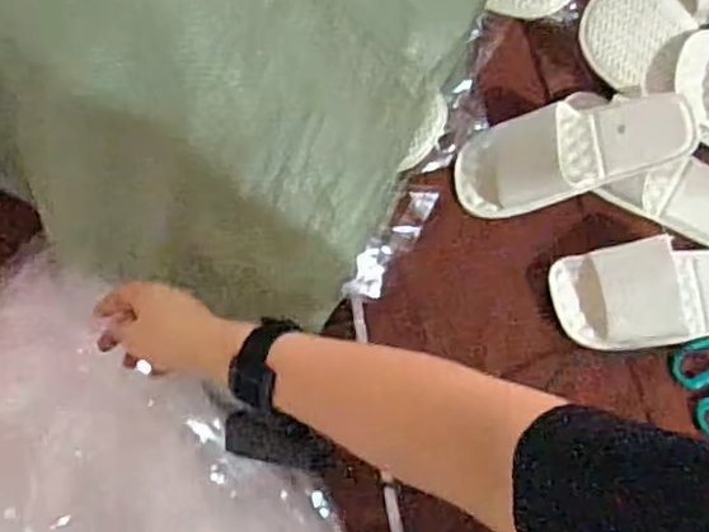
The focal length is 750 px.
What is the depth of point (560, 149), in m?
0.704
